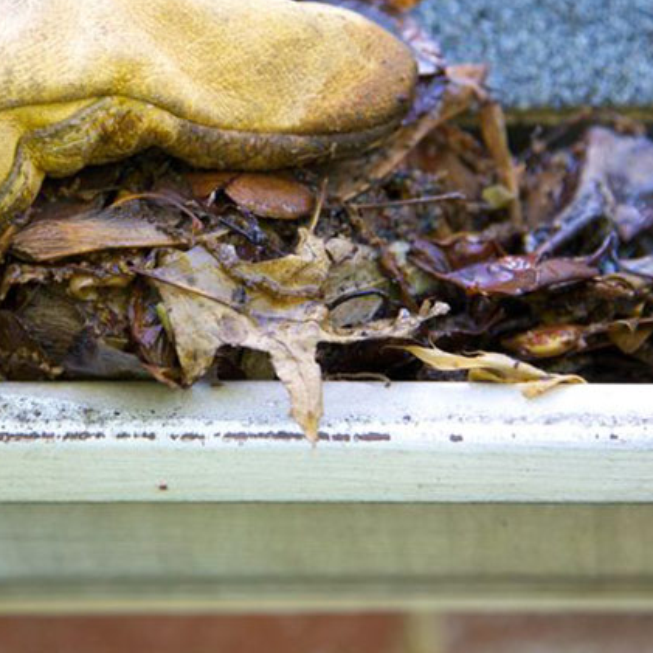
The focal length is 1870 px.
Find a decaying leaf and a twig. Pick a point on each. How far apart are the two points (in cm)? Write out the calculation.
Decaying leaf: pixel (264, 320), depth ≈ 49.5 cm
Twig: pixel (419, 200), depth ≈ 53.6 cm
Offset across the image ≈ 5.6 cm
Depth offset = 53.6 - 49.5 = 4.1 cm
Distance = √(offset across the image² + depth offset²) = √(5.6² + 4.1²) = 6.9 cm
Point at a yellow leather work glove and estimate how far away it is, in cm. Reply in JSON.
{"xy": [19, 124], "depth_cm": 48.4}
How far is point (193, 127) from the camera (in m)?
0.50
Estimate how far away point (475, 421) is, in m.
0.48
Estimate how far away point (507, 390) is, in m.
0.49
